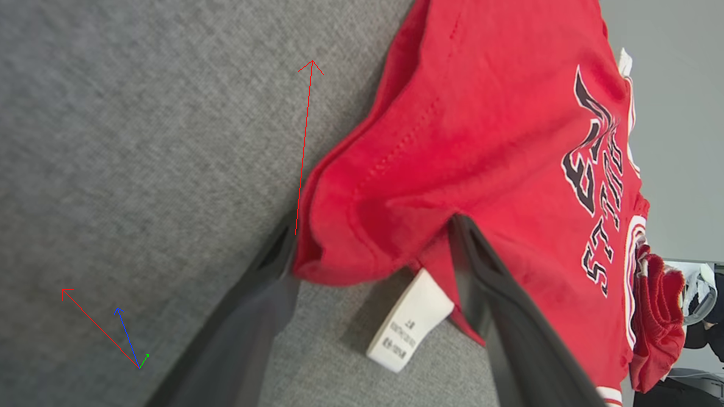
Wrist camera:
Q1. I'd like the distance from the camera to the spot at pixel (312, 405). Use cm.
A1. 10.5 centimeters.

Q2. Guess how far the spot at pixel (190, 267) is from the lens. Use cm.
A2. 7.9 centimeters.

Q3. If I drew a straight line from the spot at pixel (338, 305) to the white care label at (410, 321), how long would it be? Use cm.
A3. 3.0 centimeters.

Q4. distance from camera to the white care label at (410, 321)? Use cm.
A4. 12.3 centimeters.

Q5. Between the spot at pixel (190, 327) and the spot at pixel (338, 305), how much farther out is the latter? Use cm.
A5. 2.8 centimeters.

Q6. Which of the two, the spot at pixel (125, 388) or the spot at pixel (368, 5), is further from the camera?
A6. The spot at pixel (368, 5).

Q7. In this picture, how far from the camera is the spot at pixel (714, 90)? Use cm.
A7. 64.8 centimeters.

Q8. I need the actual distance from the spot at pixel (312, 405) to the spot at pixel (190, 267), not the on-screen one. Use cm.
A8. 5.7 centimeters.

